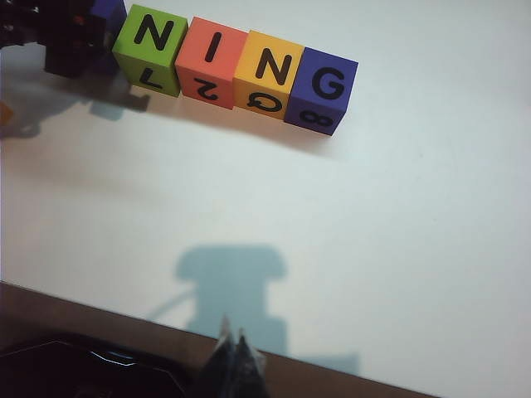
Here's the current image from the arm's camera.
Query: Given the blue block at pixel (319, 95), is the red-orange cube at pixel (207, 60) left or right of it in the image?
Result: left
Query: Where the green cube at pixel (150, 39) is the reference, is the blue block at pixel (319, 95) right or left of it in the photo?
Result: right
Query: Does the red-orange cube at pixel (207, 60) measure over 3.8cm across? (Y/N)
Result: Y.
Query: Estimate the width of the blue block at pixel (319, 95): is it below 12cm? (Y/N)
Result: Y.
